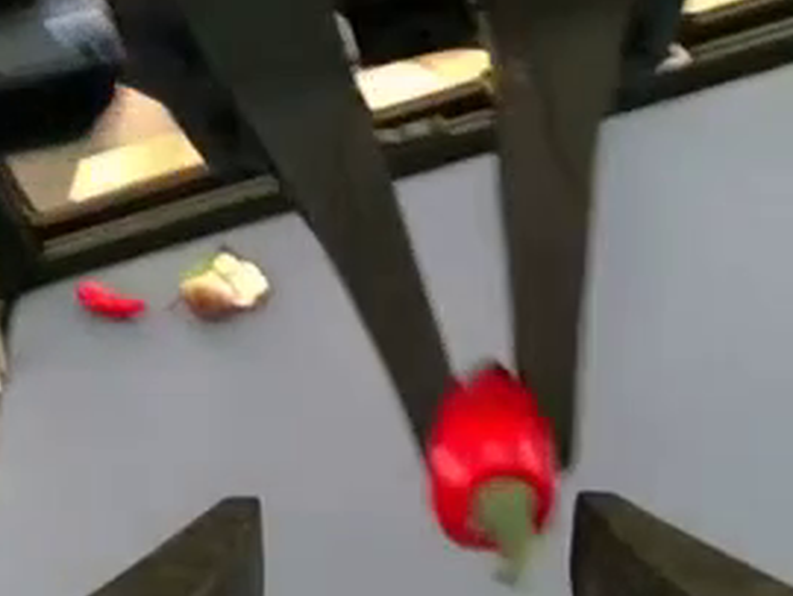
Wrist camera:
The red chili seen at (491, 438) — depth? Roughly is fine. 0.11 metres.
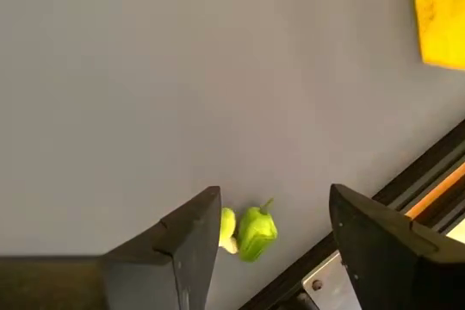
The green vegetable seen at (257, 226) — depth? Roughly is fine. 0.19 metres.
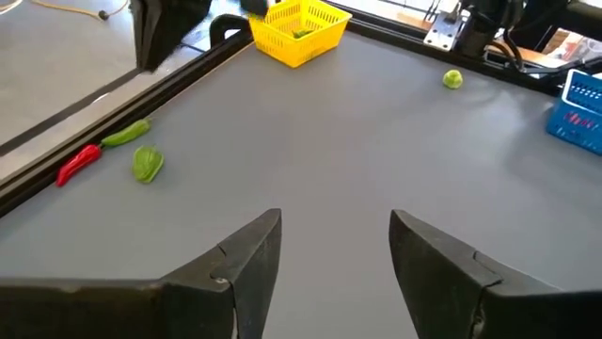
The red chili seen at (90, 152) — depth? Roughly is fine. 0.33 metres.
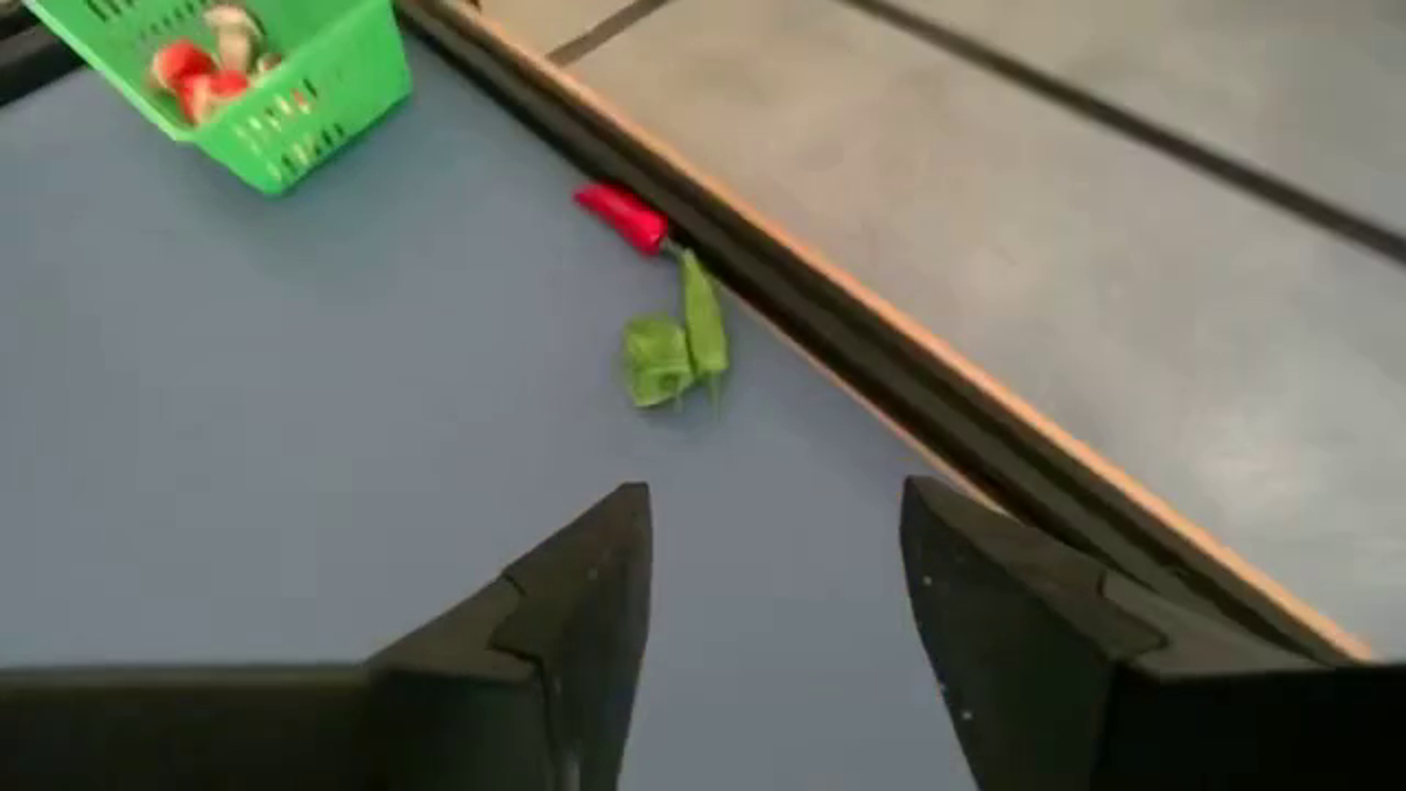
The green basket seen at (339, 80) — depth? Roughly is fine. 0.32 metres.
